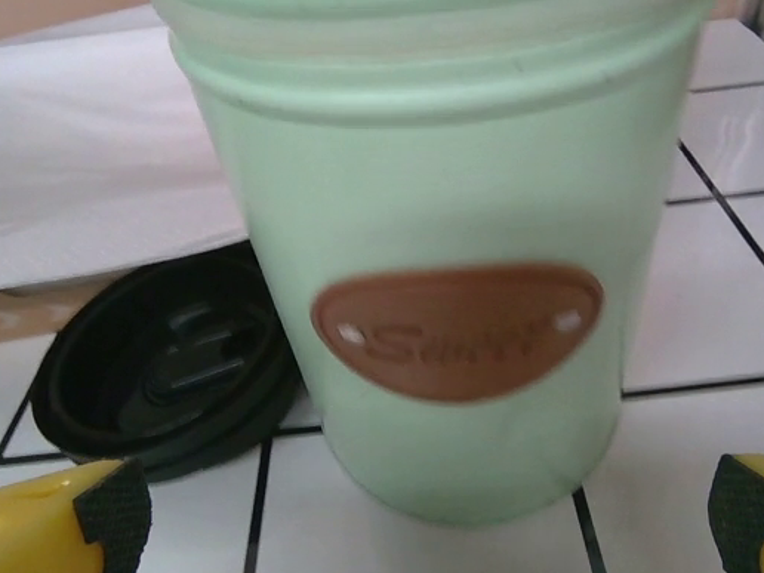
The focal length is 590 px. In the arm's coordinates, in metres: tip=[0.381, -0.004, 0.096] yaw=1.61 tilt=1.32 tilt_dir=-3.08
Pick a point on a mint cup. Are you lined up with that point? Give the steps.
Mint cup: pixel (446, 210)
Where the gripper would land, going straight down: below the picture
Gap right in the picture ~ 0.007 m
Gap up in the picture ~ 0.030 m
Picture right, in the arm's axes = (cos(yaw), sin(yaw)) = (cos(1.61), sin(1.61)) = (-0.039, 0.999)
Picture up, in the arm's axes = (-sin(yaw), cos(yaw)) = (-0.999, -0.039)
Move = gap right * picture right + gap up * picture up = 0.007 * (-0.039, 0.999) + 0.030 * (-0.999, -0.039) = (-0.030, 0.006) m
Goal = tip + move = (0.381, -0.004) + (-0.030, 0.006) = (0.351, 0.002) m
Length of the move = sqrt((-0.030)**2 + 0.006**2) = 0.031 m
Lined up (within 0.02 m)? 0.031 >= 0.02, so no
